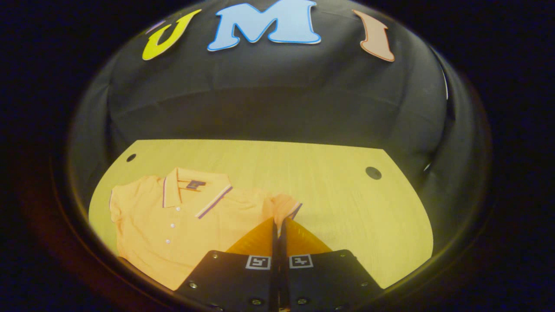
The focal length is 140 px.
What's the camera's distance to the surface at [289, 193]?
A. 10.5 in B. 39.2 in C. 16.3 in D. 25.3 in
A.
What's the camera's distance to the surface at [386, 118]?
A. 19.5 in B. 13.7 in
B.
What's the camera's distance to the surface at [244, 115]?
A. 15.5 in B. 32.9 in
A.
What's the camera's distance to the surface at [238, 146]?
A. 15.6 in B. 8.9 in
A.
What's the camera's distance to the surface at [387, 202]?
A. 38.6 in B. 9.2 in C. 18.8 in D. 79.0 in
B.
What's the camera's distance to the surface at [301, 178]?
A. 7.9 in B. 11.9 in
B.
